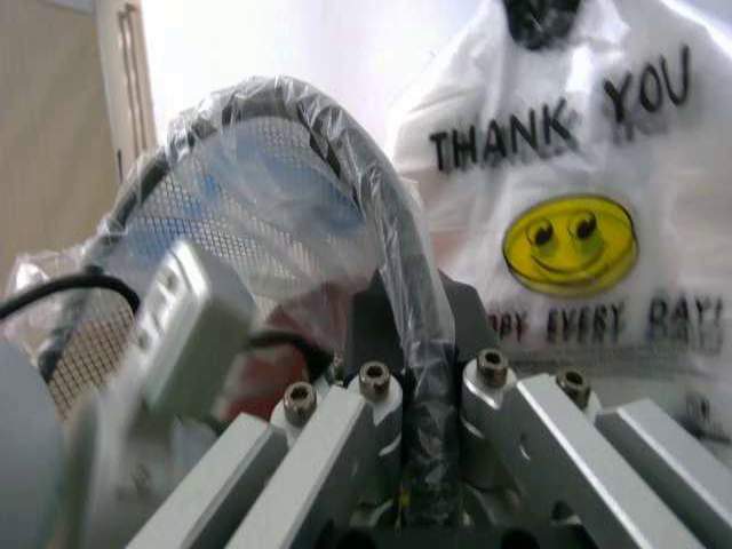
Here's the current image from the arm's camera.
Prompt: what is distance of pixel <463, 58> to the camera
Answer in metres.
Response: 0.372 metres.

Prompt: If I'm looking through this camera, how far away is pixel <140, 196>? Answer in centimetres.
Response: 17.6 centimetres.

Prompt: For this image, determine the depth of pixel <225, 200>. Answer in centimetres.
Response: 17.3 centimetres.

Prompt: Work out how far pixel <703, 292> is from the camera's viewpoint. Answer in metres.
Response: 0.286 metres.

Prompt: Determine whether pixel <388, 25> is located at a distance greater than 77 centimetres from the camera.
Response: No.

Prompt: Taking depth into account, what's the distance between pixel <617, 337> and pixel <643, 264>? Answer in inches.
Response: 2.1 inches.

